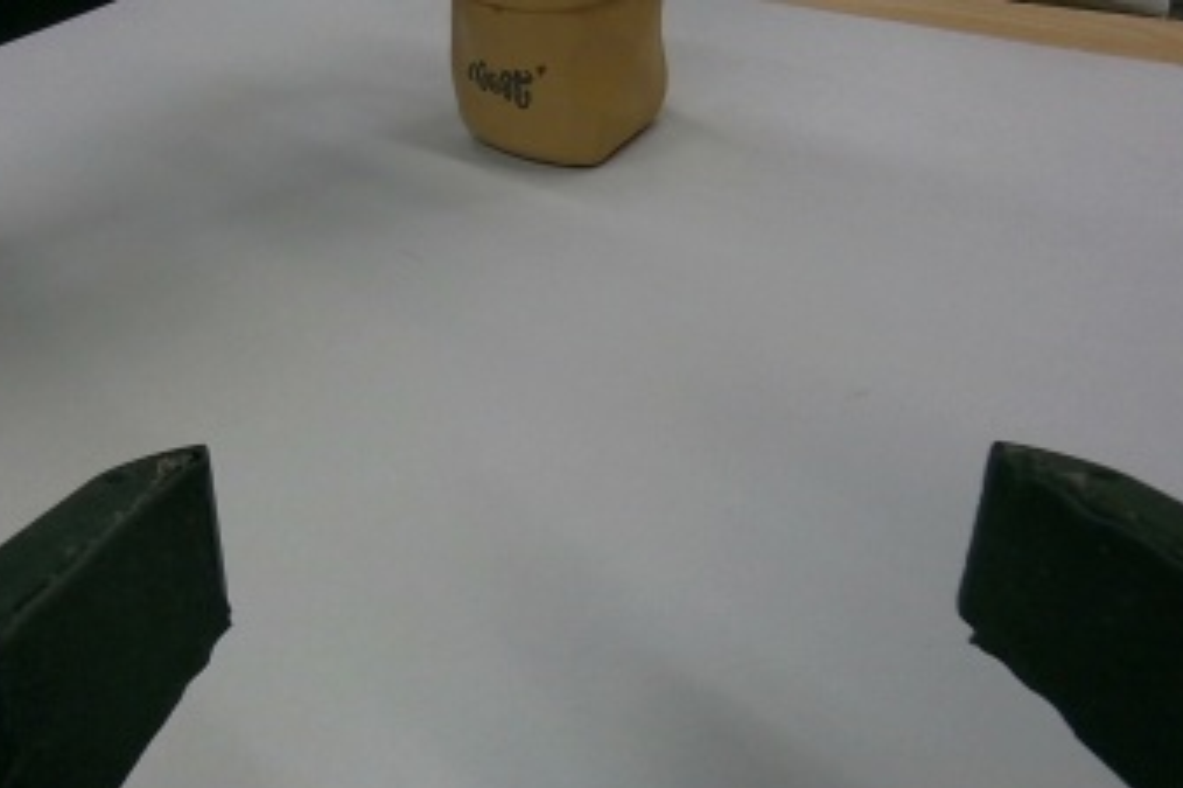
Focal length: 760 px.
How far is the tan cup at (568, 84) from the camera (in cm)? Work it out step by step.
Actual size: about 8.2 cm
Edges: (453, 84), (666, 84)
Apparent size = 666 - 453 = 213 px
Distance = focal length * actual size / apparent size = 760 * 8.2 / 213 = 29.3 cm
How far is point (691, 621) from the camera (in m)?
0.158
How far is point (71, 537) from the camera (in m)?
0.069
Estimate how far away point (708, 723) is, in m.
0.143
